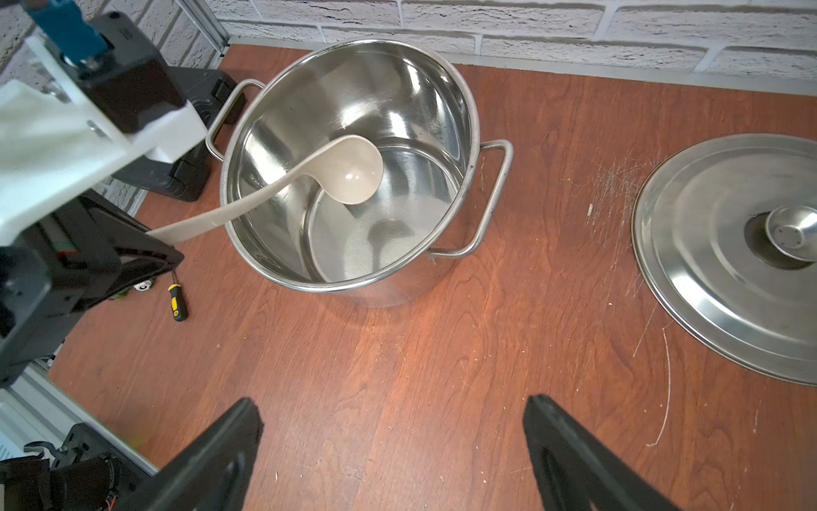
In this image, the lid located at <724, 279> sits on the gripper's right.
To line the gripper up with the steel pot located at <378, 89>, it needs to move 2.4 centimetres to the left.
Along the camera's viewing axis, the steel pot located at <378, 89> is 36.6 centimetres out.
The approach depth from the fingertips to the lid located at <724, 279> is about 19.9 centimetres.
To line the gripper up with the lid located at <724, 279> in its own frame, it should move 34.8 centimetres to the right and 7.2 centimetres down.
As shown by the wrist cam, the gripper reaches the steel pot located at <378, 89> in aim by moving up.
